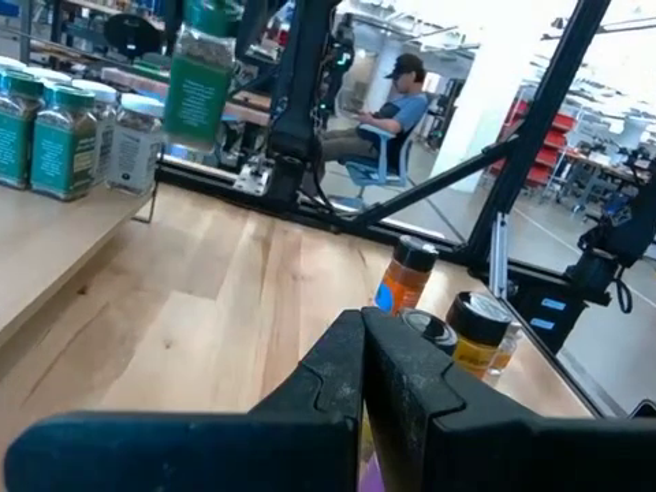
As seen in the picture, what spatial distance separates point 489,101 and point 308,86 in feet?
13.008

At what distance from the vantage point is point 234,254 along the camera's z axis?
55.8 centimetres

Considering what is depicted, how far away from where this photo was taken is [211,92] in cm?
31.1

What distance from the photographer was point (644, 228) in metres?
0.761

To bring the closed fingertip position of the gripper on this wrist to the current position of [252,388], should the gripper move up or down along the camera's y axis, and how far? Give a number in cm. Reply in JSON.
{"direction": "down", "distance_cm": 9.2}

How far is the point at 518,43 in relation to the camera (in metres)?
3.958

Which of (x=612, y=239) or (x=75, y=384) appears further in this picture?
(x=612, y=239)

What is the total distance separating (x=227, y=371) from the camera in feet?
1.162

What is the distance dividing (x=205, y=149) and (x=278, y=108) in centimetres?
37.7

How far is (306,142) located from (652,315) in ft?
13.802

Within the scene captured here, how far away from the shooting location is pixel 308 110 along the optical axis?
2.196 feet

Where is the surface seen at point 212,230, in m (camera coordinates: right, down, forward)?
(-0.160, -0.022, 0.607)

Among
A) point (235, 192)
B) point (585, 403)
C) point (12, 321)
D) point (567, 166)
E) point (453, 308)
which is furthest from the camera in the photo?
point (567, 166)

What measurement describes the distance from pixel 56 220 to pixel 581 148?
516.2cm

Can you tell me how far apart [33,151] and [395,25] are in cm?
445.4

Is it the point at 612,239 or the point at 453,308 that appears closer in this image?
the point at 453,308

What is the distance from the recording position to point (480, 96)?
13.604ft

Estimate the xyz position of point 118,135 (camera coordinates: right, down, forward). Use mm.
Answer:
(-234, -123, 486)

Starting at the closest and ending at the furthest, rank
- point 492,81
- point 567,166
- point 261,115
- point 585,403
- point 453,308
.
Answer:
point 453,308 → point 585,403 → point 261,115 → point 492,81 → point 567,166

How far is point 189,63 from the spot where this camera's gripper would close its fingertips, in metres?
0.259

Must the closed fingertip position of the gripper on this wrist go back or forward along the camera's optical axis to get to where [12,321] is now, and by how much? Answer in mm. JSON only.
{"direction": "forward", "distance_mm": 159}

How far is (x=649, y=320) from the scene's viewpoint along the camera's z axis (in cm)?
364.0

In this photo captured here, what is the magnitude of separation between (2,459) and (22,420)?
28mm

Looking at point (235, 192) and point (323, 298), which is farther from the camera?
point (235, 192)

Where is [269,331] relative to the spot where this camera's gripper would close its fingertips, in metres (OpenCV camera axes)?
(-0.063, 0.062, 0.314)

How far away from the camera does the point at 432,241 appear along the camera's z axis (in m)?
0.829

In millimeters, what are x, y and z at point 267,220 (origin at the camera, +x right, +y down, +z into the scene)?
(-98, -40, 710)
